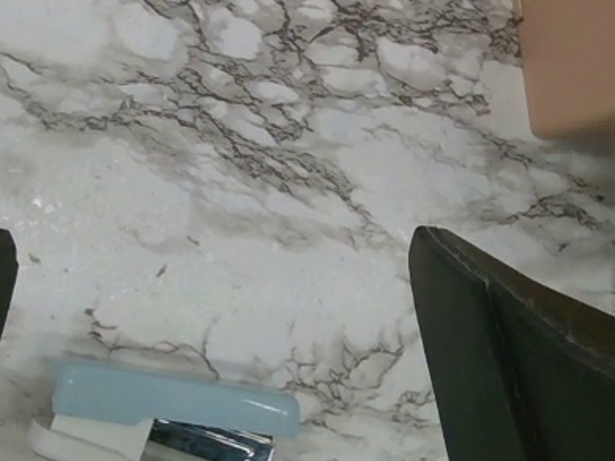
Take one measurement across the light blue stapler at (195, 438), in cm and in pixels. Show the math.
True size ~ 9.2 cm
Edges: (54, 399), (273, 460)
Size in pixels = sqrt((273 - 54)**2 + (460 - 399)**2) = 227 px
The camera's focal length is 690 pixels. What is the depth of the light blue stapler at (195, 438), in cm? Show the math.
Depth = focal length * true size / size in pixels = 690 * 9.2 / 227 = 28.0 cm
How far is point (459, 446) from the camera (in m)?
0.117
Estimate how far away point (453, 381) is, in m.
0.121
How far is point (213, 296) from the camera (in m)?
0.310
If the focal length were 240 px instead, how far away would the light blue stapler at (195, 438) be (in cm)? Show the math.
Depth = focal length * true size / size in pixels = 240 * 9.2 / 227 = 9.7 cm
